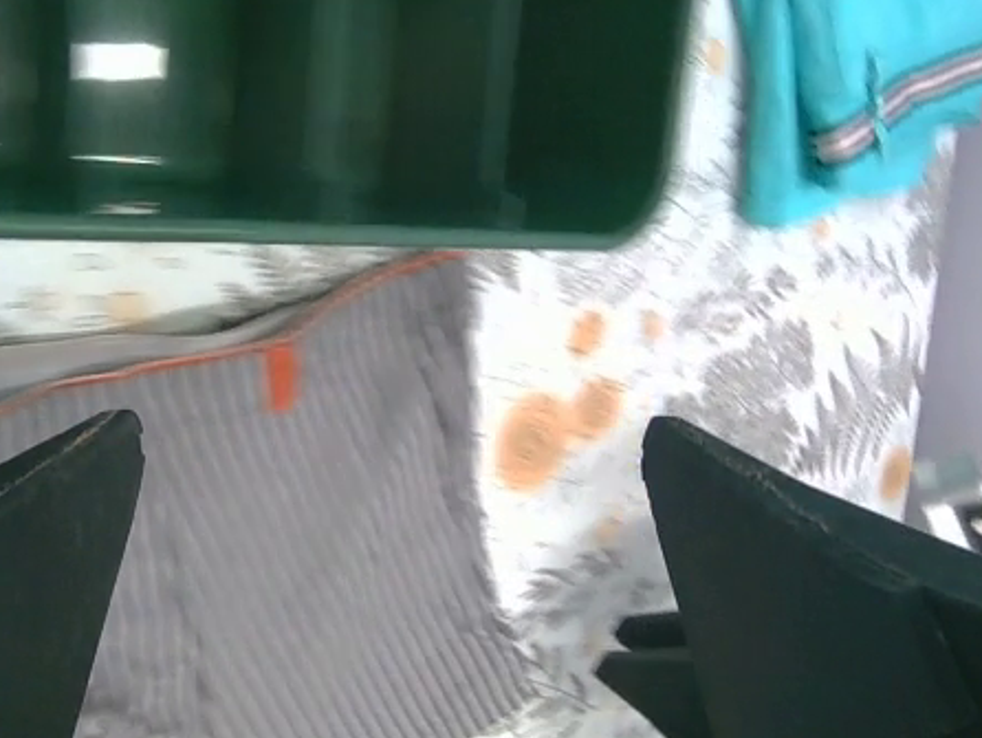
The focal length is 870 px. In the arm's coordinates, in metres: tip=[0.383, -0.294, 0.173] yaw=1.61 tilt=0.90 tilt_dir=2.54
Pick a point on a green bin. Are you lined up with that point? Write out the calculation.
Green bin: pixel (375, 18)
Spot straight below the gripper: (106, 311)
Offset right in the picture ≈ 0.096 m
Offset up in the picture ≈ 0.094 m
Picture right, in the arm's axes = (cos(yaw), sin(yaw)) = (cos(1.61), sin(1.61)) = (-0.039, 0.999)
Picture up, in the arm's axes = (-sin(yaw), cos(yaw)) = (-0.999, -0.039)
Move = offset right · picture right + offset up · picture up = 0.096 · (-0.039, 0.999) + 0.094 · (-0.999, -0.039) = (-0.098, 0.092) m
Target = tip + move = (0.383, -0.294) + (-0.098, 0.092) = (0.285, -0.202) m
Distance to move = √((-0.098)² + 0.092²) = 0.134 m
Lined up (within 0.02 m)? 0.134 ≥ 0.02, so no
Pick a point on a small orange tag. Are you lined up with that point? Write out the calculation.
Small orange tag: pixel (280, 360)
Spot straight below the gripper: (106, 311)
Offset right in the picture ≈ 0.060 m
Offset up in the picture ≈ -0.023 m
Picture right, in the arm's axes = (cos(yaw), sin(yaw)) = (cos(1.61), sin(1.61)) = (-0.039, 0.999)
Picture up, in the arm's axes = (-sin(yaw), cos(yaw)) = (-0.999, -0.039)
Move = offset right · picture right + offset up · picture up = 0.060 · (-0.039, 0.999) + (-0.023) · (-0.999, -0.039) = (0.021, 0.061) m
Target = tip + move = (0.383, -0.294) + (0.021, 0.061) = (0.404, -0.233) m
Distance to move = √(0.021² + 0.061²) = 0.065 m
Lined up (within 0.02 m)? 0.065 ≥ 0.02, so no
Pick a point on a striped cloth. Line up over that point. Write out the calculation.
Striped cloth: pixel (307, 646)
Spot straight below the gripper: (106, 311)
Offset right in the picture ≈ 0.072 m
Offset up in the picture ≈ -0.141 m
Picture right, in the arm's axes = (cos(yaw), sin(yaw)) = (cos(1.61), sin(1.61)) = (-0.039, 0.999)
Picture up, in the arm's axes = (-sin(yaw), cos(yaw)) = (-0.999, -0.039)
Move = offset right · picture right + offset up · picture up = 0.072 · (-0.039, 0.999) + (-0.141) · (-0.999, -0.039) = (0.138, 0.077) m
Target = tip + move = (0.383, -0.294) + (0.138, 0.077) = (0.521, -0.217) m
Distance to move = √(0.138² + 0.077²) = 0.158 m
Lined up already (within 0.02 m)? 0.158 ≥ 0.02, so no
